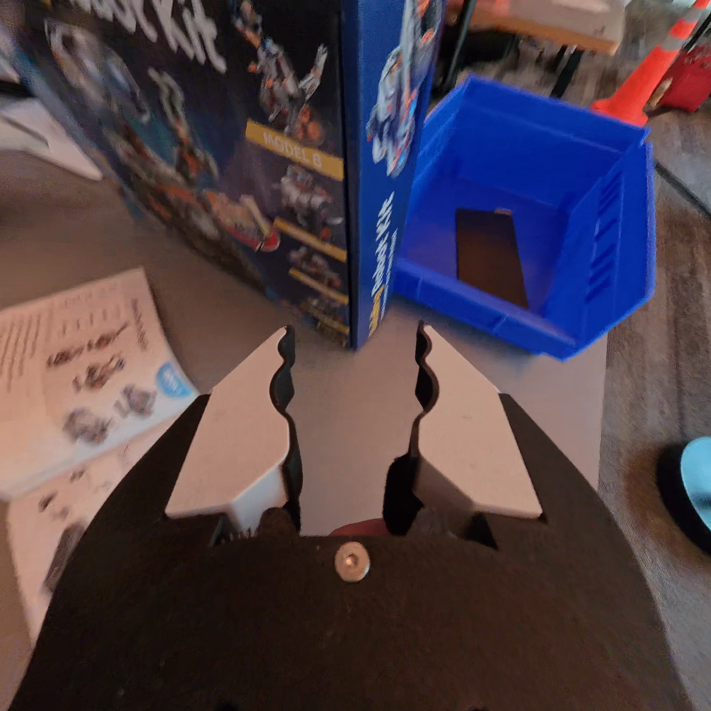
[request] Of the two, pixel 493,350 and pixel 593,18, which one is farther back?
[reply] Pixel 593,18
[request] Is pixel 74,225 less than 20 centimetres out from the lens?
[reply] No
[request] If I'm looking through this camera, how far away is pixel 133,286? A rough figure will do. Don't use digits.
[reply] Twenty-eight centimetres
